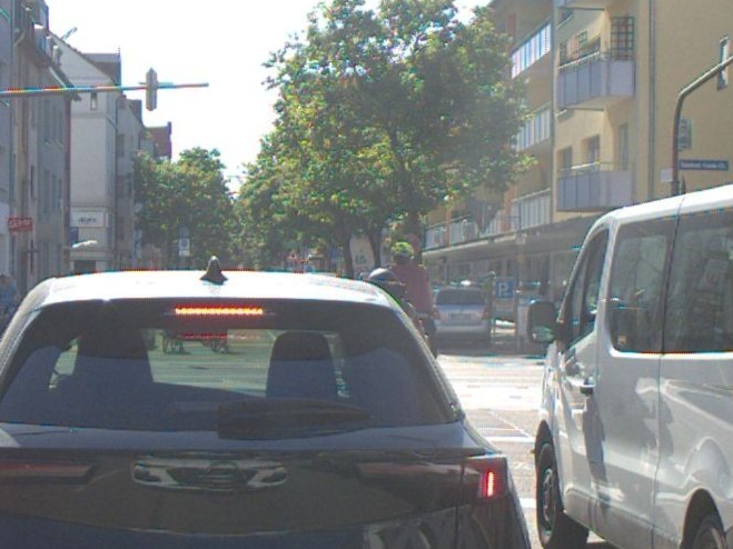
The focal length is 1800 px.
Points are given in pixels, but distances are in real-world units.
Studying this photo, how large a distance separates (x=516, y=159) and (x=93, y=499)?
175ft

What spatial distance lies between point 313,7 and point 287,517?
177 ft

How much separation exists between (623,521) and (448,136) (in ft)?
149

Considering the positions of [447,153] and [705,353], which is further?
[447,153]

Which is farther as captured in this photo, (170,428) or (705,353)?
(705,353)

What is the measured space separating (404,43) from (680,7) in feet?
46.4

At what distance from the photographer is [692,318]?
794 cm

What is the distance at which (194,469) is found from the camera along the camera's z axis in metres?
4.60

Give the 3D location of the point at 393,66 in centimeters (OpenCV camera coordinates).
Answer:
(77, -586, 5303)

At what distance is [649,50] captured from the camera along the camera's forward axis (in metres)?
47.8

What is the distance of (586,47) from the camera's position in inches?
2187

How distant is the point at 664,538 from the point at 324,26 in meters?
48.5

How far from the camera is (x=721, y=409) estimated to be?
7192 mm

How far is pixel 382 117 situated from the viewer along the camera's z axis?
53.2 m

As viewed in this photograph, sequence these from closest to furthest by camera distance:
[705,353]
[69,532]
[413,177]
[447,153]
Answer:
[69,532], [705,353], [447,153], [413,177]

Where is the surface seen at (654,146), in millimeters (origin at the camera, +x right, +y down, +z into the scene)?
(7536, -3221, 47691)

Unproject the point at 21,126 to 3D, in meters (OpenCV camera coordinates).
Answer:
(-12.82, -5.25, 66.07)

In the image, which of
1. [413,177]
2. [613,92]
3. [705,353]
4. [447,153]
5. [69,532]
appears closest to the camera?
[69,532]

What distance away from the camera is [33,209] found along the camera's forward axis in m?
71.1

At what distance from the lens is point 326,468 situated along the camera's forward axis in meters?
4.63

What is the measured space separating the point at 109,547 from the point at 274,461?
47 cm

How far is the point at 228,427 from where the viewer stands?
465 centimetres

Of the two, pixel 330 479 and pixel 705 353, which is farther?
pixel 705 353
